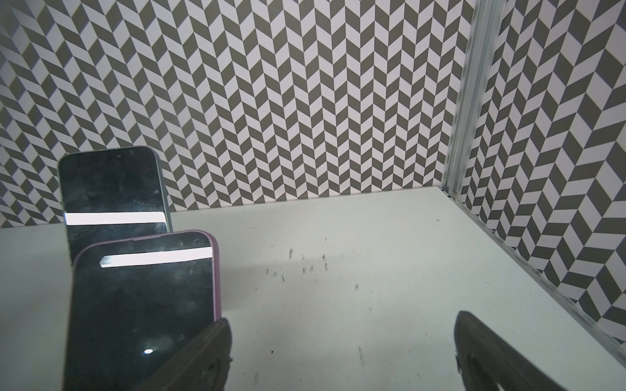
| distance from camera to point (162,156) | 44.5 cm |
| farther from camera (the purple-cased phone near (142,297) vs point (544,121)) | point (544,121) |
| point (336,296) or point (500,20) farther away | point (500,20) |
